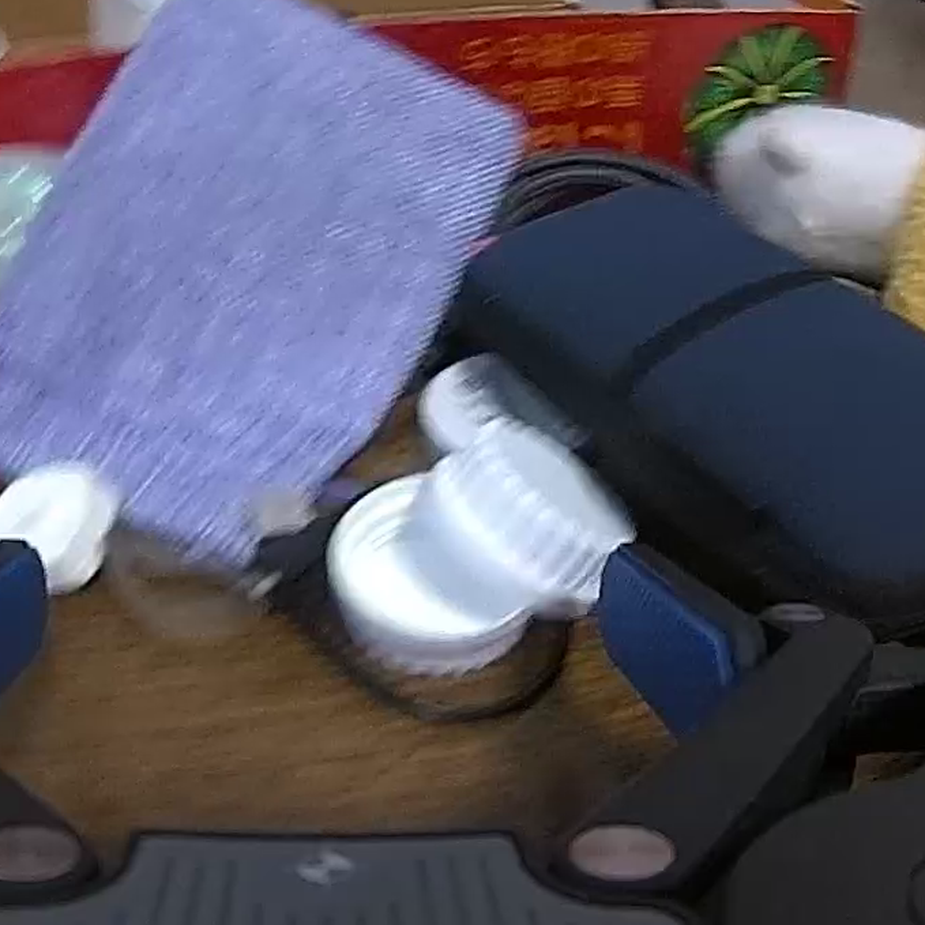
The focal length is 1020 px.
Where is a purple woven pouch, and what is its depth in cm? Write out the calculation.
Position in the image: (245, 262)
Edge pixels: (54, 176), (406, 384)
Span in the image = √((406 − 54)² + (384 − 176)²) = 409 px
Physical span ≈ 9.7 cm
Depth = focal length × physical span / span in the image = 1020 × 9.7 / 409 = 24.2 cm
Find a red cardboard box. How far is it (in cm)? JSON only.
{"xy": [598, 68], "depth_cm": 29.4}
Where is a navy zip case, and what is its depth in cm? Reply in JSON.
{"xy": [749, 383], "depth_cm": 17.9}
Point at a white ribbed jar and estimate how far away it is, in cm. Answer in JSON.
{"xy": [447, 548], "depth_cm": 18.2}
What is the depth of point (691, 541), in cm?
17.4
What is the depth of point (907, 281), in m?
0.229
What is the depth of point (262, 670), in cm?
18.4
